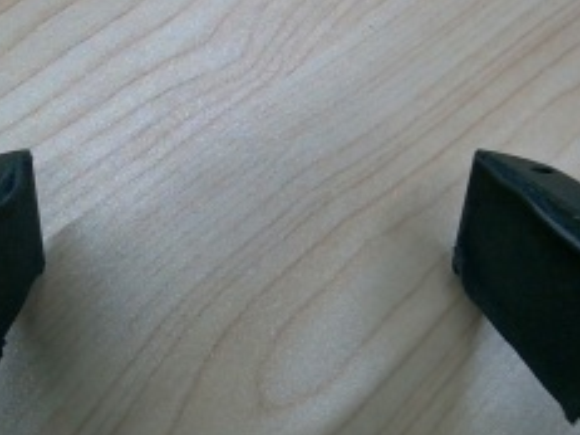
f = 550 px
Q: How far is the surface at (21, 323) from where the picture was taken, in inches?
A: Roughly 3.6 in.
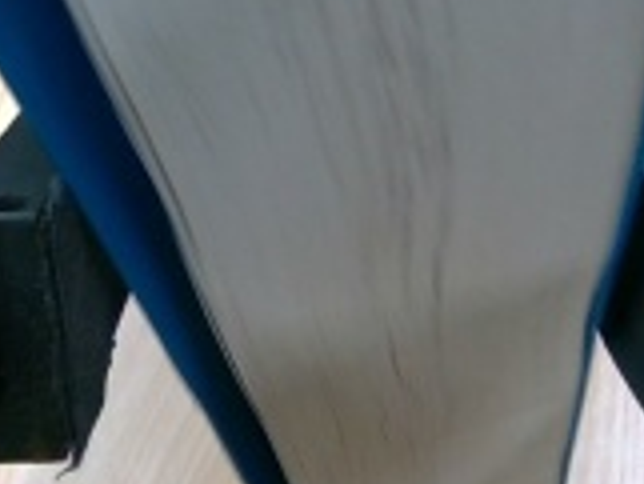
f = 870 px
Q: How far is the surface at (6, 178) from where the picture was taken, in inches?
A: Roughly 3.2 in.
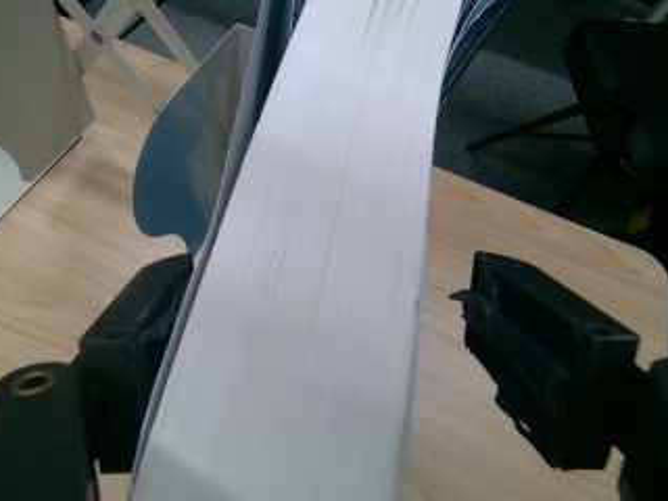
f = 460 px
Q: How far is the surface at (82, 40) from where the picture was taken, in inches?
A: Roughly 11.0 in.
